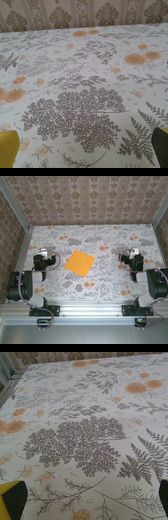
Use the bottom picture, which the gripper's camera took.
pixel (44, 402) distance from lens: 276 mm
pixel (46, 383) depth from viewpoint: 324 mm
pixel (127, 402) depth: 248 mm
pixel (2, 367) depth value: 398 mm
